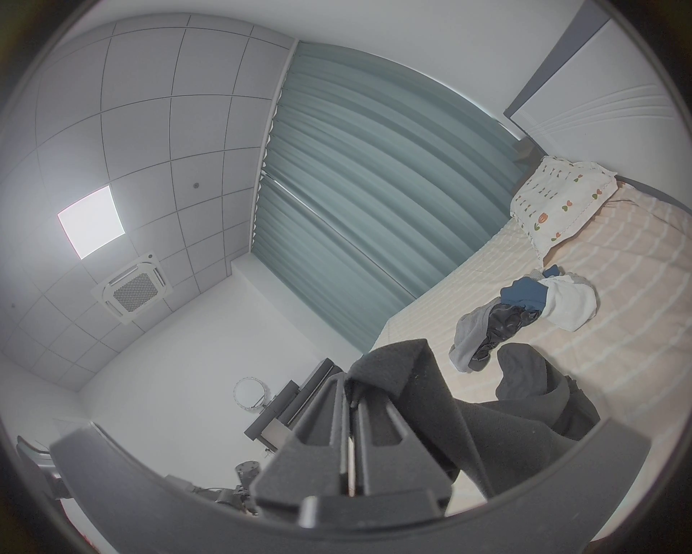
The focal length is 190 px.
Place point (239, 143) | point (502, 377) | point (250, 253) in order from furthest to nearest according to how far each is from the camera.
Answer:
point (250, 253), point (239, 143), point (502, 377)

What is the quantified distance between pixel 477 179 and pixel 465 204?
22.3cm

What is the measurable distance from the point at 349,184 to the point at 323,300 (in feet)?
5.836

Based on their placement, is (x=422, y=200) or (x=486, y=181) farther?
(x=422, y=200)

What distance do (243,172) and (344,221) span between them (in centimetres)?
147.8

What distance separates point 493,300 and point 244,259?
358.0 cm

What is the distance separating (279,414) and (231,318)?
1754 millimetres

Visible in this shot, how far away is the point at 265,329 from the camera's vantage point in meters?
3.018

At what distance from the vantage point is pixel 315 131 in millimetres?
1571

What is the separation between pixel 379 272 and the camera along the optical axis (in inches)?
81.33

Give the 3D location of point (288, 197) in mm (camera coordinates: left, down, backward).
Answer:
(714, -1008, -2190)

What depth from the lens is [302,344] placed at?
3043 millimetres

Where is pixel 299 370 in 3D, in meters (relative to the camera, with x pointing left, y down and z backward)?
(0.762, 1.529, -2.843)

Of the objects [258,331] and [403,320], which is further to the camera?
[258,331]

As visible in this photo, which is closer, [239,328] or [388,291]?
[388,291]

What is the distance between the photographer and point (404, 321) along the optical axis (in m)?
1.475

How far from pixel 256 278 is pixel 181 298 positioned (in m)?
1.354

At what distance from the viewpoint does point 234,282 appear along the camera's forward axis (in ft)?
10.644

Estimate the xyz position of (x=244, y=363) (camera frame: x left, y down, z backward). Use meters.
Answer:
(1.596, 1.361, -2.570)

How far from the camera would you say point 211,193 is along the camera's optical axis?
1.814m

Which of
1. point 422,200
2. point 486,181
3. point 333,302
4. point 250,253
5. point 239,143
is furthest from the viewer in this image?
point 250,253

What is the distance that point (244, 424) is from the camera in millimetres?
2057

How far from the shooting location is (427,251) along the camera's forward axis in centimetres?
165.7
